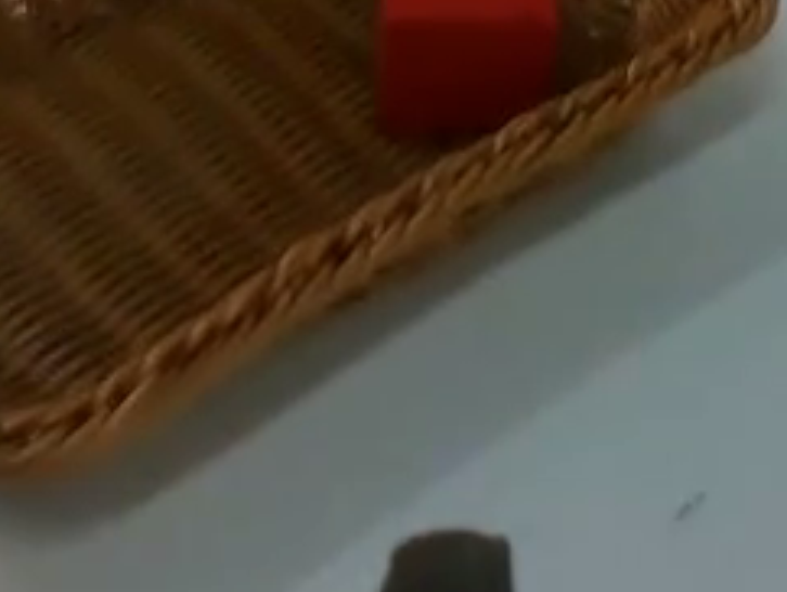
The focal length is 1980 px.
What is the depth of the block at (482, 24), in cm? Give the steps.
Physical size ~ 5.0 cm
Endpoints: (382, 24), (557, 24)
Size in pixels = 557 - 382 = 175 px
Distance = focal length * physical size / size in pixels = 1980 * 5.0 / 175 = 56.6 cm
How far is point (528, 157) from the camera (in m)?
0.530
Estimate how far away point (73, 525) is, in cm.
50.9
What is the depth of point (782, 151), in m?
0.623
